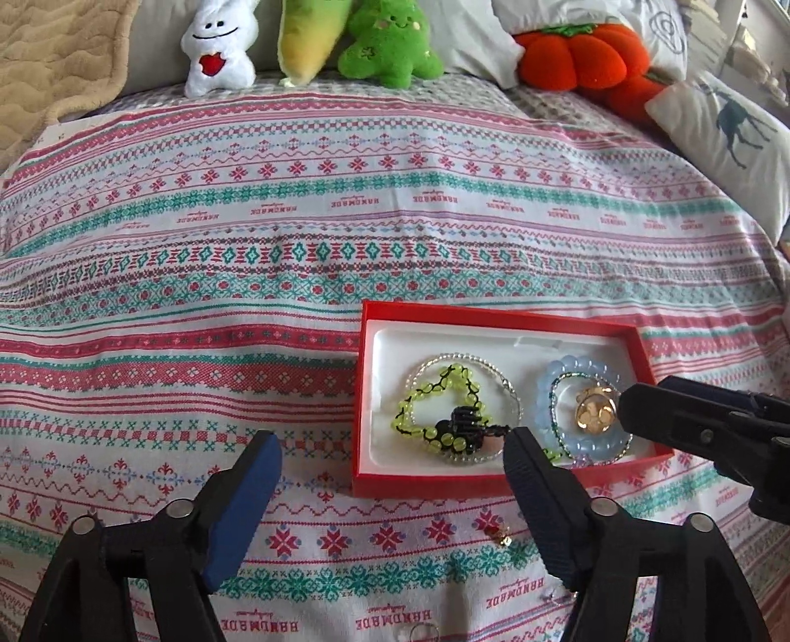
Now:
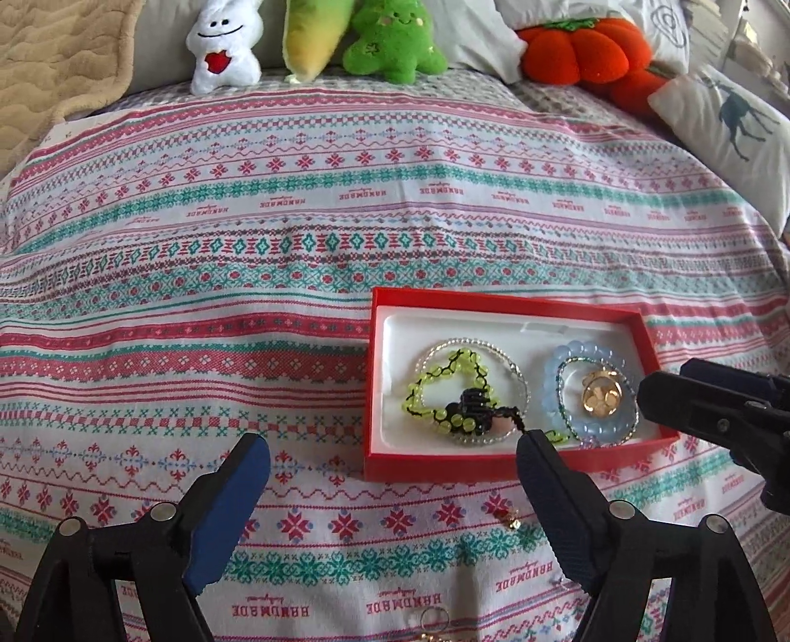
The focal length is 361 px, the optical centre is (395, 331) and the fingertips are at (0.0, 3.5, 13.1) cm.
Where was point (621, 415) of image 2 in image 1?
[615, 431]
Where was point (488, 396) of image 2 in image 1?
[479, 414]
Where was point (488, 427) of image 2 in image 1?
[479, 446]
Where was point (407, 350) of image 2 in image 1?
[397, 365]
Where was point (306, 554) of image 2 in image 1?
[295, 571]
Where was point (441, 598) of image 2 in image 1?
[430, 615]
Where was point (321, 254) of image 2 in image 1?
[311, 264]
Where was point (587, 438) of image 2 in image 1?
[580, 456]
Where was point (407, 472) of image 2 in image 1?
[396, 488]
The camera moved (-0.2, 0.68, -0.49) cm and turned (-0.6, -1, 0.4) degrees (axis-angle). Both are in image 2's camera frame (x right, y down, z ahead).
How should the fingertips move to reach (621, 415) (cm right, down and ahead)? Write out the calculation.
In image 1: (615, 431)
Lens distortion: too large to triangulate
Depth ~ 19.3 cm
Right of the camera ~ 14.4 cm
Down from the camera ~ 5.4 cm
From the fingertips = (right, down, depth) - fingertips = (14.4, 5.4, 19.3) - (0.0, 3.5, 13.1) = (14.4, 1.9, 6.2) cm
Is that point where the fingertips would close? no
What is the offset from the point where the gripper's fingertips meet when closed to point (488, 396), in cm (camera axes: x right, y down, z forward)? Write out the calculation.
In image 1: (479, 414)
Lens distortion: small
Without the rotation = (479, 414) rotated by (0.6, 1, -0.4) degrees = (486, 410)
Disparity in y = 410 - 396 = 14 px
Pixels from centre = 410 - 331 = 79 px
Depth = (focal length * move down - pixels from centre * move ahead) / disparity = (361 * 0.68 - 79 * (-0.49)) / 14 = (245.48 - (-38.71)) / 14 = 284.19 / 14 = 20.3 cm
Right of the camera ~ 5.4 cm
Down from the camera ~ 3.8 cm
From the fingertips = (right, down, depth) - fingertips = (5.4, 3.8, 20.3) - (0.0, 3.5, 13.1) = (5.4, 0.3, 7.2) cm
Is that point where the fingertips would close? no
